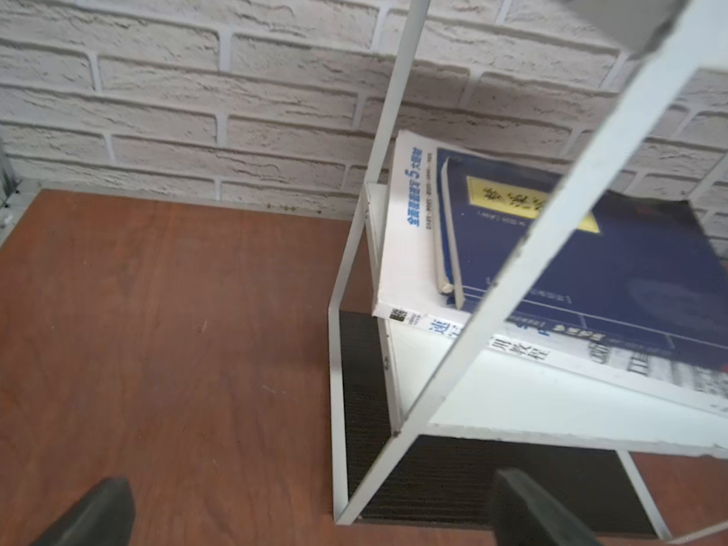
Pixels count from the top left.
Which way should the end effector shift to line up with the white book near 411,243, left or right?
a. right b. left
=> a
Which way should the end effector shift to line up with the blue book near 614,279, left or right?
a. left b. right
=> b
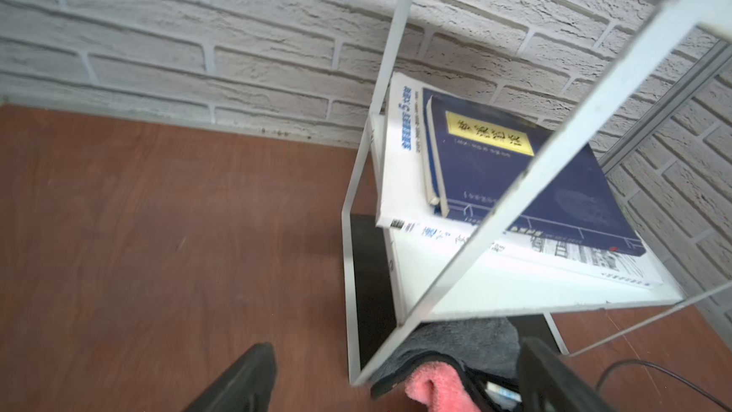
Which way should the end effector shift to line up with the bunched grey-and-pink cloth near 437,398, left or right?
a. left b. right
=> b
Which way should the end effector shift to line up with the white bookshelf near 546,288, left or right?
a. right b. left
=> a
